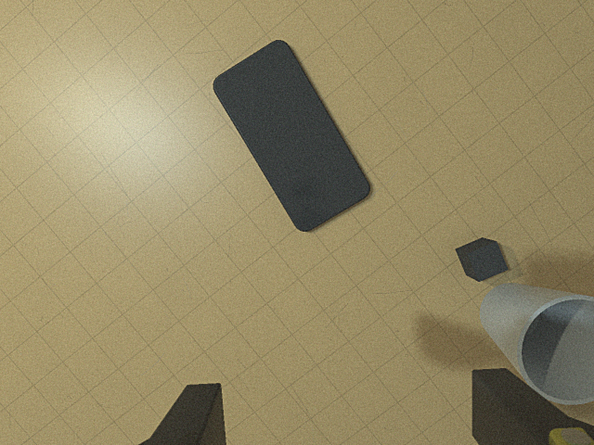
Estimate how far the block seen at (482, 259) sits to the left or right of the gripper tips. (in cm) 13 cm to the right
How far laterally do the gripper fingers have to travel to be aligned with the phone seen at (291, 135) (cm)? 2 cm to the left
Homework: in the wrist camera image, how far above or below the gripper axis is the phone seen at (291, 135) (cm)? 10 cm up
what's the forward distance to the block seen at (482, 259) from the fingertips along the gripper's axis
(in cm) approx. 20 cm
